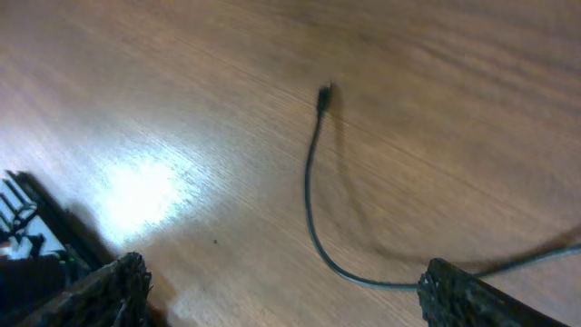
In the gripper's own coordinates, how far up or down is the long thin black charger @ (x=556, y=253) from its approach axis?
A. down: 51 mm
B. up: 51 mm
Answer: A
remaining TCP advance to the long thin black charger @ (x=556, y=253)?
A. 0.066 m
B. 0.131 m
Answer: A
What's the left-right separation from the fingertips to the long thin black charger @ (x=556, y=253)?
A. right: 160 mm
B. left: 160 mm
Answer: A
